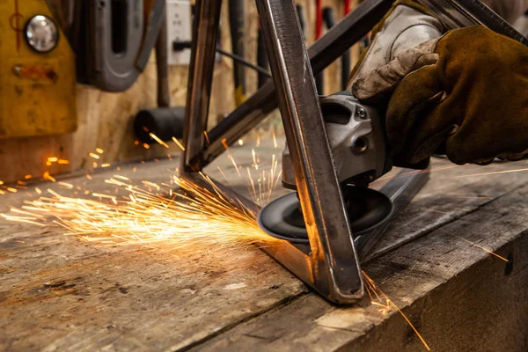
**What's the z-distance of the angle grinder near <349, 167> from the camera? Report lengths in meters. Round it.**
~0.75 m

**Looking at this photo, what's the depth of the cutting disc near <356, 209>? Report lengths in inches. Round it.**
~31 in

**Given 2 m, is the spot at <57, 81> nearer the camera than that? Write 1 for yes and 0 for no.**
1

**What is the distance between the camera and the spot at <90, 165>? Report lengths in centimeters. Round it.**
~119 cm

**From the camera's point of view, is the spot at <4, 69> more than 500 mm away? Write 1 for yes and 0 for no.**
1

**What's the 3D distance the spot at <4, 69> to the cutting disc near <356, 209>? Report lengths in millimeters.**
~485 mm

